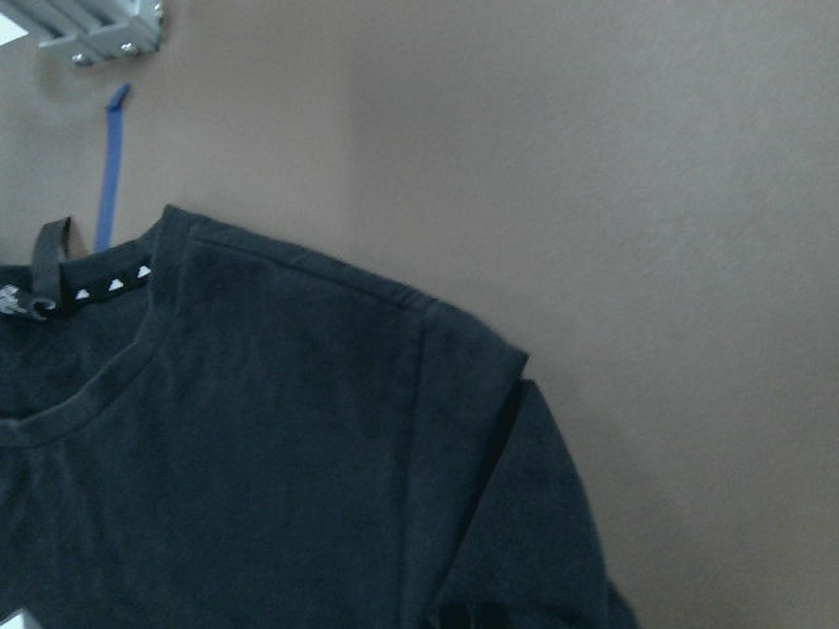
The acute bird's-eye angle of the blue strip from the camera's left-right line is 86 degrees.
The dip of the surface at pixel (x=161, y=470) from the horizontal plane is 1 degree.
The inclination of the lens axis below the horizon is 70 degrees.
